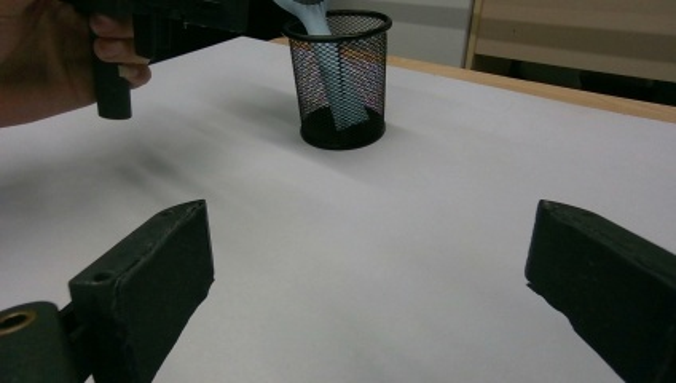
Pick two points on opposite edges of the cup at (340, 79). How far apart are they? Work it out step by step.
Actual span ~ 7.5 cm
Edge pixels: (295, 79), (385, 79)
Span in the image = 385 - 295 = 90 px
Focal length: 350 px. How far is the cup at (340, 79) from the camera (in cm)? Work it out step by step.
Depth = focal length * actual span / span in the image = 350 * 7.5 / 90 = 29.2 cm
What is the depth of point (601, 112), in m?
0.338
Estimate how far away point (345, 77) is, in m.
0.271
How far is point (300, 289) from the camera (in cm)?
19.6
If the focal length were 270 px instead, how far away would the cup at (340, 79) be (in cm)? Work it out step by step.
Depth = focal length * actual span / span in the image = 270 * 7.5 / 90 = 22.5 cm
